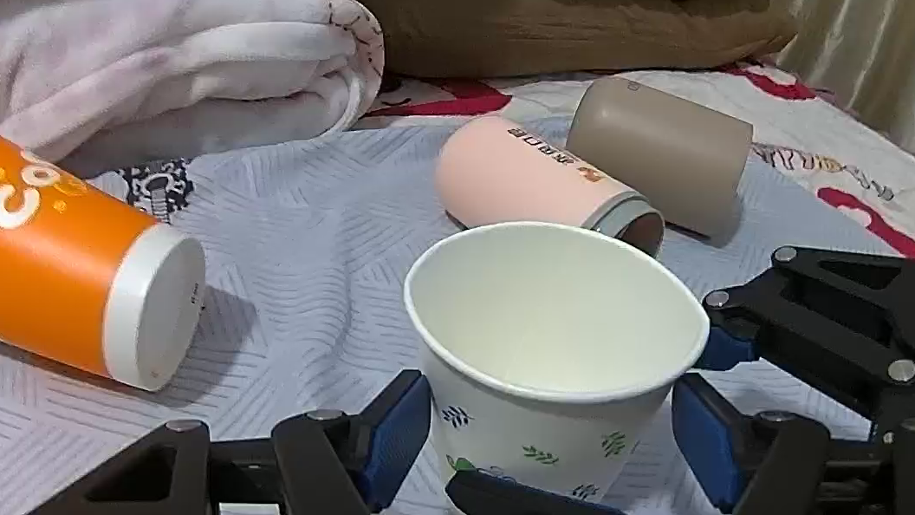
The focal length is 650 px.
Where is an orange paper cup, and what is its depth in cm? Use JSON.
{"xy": [36, 255], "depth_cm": 17.1}
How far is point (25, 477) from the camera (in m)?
0.156
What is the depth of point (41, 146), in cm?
25.3
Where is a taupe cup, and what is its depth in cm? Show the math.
Pixel: (665, 163)
Endpoints: (573, 119), (739, 188)
Span in the image = √((739 − 573)² + (188 − 119)²) = 180 px
True span ≈ 10.7 cm
Depth = focal length × true span ÷ span in the image = 650 × 10.7 ÷ 180 = 38.6 cm
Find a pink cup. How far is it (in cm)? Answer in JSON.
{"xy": [538, 185], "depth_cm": 29.9}
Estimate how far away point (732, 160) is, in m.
0.365
